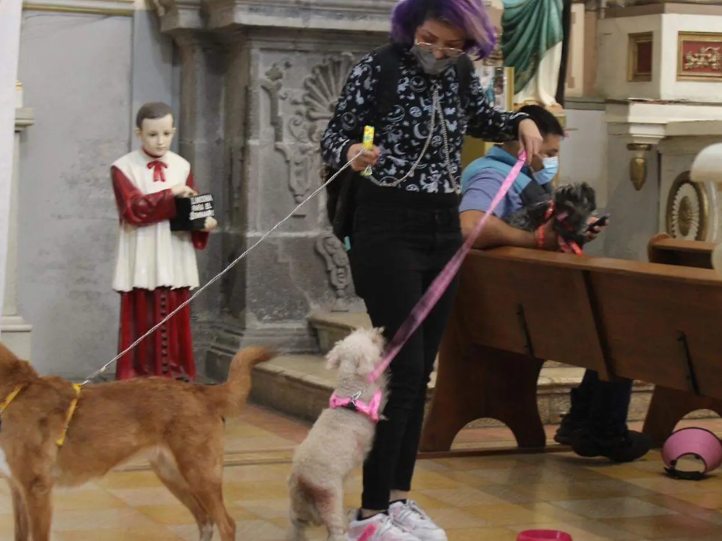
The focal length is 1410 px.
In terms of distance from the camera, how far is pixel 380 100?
4206 mm

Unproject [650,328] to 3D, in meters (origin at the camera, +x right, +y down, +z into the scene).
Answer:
(1.02, 0.20, 4.95)

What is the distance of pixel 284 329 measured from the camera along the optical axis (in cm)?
786

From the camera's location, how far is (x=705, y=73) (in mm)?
9559

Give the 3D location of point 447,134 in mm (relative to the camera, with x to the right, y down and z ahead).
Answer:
(263, -414, 4256)

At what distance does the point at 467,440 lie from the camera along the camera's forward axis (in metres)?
6.53

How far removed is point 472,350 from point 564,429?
546 mm

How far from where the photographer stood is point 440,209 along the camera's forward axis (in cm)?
422

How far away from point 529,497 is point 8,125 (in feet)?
9.49

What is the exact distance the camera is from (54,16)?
26.0 ft

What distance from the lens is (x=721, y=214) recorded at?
909cm

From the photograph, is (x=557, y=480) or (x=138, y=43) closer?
(x=557, y=480)

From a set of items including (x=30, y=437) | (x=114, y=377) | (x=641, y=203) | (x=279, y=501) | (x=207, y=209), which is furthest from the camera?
(x=641, y=203)

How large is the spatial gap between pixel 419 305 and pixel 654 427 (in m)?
2.46

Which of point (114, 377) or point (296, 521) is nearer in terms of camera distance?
point (296, 521)

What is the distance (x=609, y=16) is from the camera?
32.5 ft

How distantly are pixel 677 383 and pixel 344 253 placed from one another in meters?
3.37

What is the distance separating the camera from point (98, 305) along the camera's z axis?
26.6ft

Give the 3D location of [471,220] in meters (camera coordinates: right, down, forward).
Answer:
(0.41, -0.19, 5.28)

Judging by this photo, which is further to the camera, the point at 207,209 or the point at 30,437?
the point at 207,209

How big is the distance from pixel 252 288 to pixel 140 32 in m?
1.66

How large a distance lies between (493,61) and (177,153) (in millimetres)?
2109

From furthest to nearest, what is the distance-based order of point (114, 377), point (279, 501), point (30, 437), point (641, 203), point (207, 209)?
point (641, 203) > point (114, 377) > point (207, 209) > point (279, 501) > point (30, 437)
